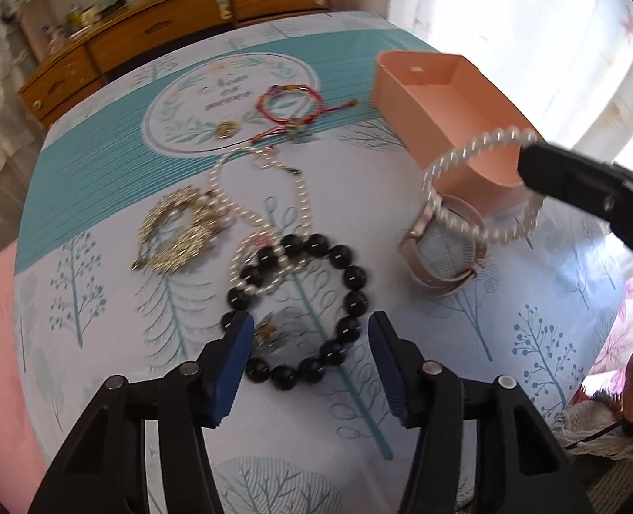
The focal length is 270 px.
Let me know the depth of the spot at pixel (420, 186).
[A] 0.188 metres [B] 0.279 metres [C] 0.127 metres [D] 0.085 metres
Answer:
A
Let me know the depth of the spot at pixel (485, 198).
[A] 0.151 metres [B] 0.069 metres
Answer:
A
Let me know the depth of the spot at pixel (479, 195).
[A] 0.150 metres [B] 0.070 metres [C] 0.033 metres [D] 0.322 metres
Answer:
A
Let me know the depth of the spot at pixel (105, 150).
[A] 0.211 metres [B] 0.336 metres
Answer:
A
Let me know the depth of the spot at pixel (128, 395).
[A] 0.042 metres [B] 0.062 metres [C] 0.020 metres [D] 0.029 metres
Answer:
B
